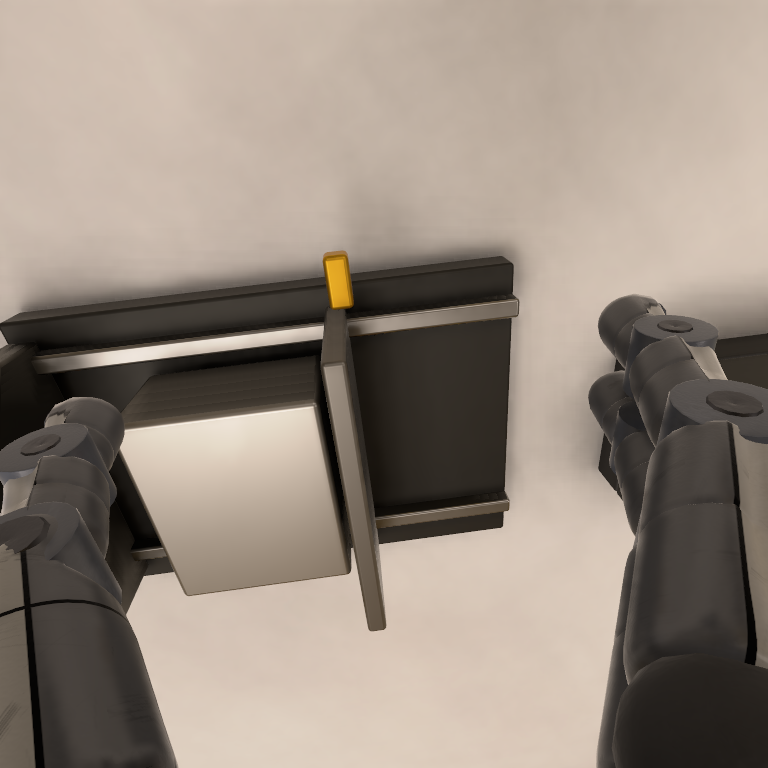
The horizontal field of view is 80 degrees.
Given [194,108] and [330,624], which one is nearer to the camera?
[194,108]

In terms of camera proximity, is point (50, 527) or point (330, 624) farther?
point (330, 624)

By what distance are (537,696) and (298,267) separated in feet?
1.536

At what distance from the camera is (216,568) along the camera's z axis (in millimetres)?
233

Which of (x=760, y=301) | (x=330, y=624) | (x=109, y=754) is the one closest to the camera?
(x=109, y=754)

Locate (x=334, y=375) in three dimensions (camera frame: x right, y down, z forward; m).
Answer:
(-0.018, -0.003, 0.168)

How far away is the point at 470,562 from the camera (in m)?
0.347

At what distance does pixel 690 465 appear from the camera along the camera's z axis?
0.061 m

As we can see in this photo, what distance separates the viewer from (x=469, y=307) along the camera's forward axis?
0.220 meters

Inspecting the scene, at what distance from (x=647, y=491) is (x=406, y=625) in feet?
1.190

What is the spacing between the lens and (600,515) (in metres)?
0.335

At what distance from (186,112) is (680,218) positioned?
245 mm

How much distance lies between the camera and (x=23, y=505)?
86 millimetres

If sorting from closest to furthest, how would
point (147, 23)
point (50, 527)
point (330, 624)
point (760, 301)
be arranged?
point (50, 527) < point (147, 23) < point (760, 301) < point (330, 624)

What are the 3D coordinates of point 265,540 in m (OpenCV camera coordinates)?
(-0.059, 0.078, 0.227)

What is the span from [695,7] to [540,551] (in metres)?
0.328

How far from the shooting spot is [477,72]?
19.9 cm

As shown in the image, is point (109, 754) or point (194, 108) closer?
point (109, 754)

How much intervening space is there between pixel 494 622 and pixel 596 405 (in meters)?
0.325

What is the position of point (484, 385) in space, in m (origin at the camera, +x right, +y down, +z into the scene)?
(0.056, 0.001, 0.253)

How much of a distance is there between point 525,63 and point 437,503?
0.234 meters

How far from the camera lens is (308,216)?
221 mm

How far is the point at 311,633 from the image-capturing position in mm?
371
